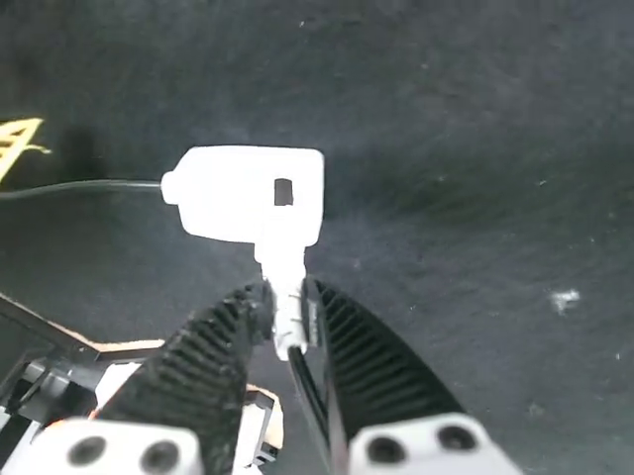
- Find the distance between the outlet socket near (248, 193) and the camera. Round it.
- 15 centimeters
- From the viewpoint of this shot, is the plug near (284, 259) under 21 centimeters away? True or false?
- True
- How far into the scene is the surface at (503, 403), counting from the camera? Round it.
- 23 centimeters
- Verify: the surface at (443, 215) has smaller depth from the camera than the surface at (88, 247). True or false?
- True
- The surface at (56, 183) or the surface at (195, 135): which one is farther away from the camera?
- The surface at (56, 183)
